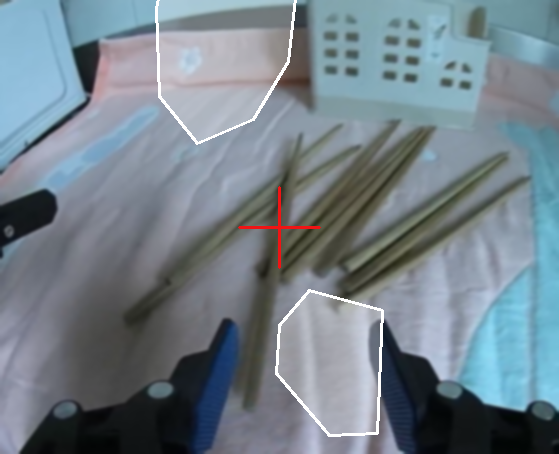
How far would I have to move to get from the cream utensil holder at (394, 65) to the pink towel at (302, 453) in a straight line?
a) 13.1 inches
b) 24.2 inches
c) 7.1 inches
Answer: a
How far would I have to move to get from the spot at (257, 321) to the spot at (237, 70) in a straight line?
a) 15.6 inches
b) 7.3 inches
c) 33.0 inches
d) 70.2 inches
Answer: a
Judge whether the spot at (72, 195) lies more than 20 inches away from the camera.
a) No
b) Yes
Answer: a
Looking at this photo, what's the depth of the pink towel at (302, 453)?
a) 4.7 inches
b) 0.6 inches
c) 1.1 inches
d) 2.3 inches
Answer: a
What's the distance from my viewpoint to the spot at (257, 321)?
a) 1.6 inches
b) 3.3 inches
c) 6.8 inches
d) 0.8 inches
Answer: c
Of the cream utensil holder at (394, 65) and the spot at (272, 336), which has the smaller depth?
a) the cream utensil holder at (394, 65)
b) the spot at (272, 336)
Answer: b
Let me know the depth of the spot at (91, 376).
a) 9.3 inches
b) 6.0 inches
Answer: b
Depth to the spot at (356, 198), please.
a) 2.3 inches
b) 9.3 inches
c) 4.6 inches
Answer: b
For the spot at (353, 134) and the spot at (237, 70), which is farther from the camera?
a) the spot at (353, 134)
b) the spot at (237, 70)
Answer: b
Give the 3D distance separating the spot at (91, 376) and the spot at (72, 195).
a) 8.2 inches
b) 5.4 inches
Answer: a
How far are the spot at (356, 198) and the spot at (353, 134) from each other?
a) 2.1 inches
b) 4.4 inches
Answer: b
